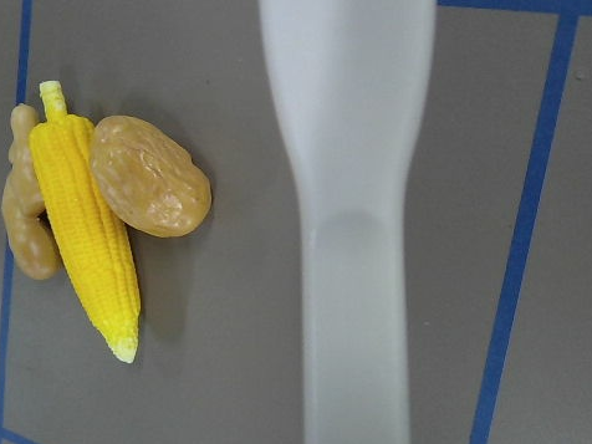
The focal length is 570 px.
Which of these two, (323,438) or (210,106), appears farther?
(210,106)

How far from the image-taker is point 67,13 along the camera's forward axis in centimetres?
43.5

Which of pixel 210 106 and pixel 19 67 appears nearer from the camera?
pixel 210 106

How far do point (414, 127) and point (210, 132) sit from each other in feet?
0.929

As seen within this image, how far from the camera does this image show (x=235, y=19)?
0.381m

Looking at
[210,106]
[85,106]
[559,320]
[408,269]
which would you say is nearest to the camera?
[559,320]

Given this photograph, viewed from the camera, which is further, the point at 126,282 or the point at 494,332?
the point at 126,282

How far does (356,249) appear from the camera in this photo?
0.131 meters

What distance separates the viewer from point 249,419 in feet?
1.375

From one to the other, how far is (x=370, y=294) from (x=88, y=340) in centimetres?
39.4

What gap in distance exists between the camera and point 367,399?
0.129m

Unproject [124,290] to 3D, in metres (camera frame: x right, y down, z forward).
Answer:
(-0.122, 0.049, 0.414)

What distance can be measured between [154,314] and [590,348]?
0.295m

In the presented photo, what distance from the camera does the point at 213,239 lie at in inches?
16.17

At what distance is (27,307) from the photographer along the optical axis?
491 millimetres

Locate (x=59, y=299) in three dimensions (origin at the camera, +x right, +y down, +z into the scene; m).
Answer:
(-0.194, 0.063, 0.476)

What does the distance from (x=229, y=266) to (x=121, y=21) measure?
0.196m

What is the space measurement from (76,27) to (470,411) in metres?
0.388

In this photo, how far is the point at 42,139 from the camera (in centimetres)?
40.0

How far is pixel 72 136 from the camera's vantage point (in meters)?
0.402

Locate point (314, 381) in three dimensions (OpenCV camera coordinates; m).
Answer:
(0.004, 0.036, 0.132)

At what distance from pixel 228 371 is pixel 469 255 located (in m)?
0.192

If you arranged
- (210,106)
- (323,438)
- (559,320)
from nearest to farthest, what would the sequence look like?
1. (323,438)
2. (559,320)
3. (210,106)
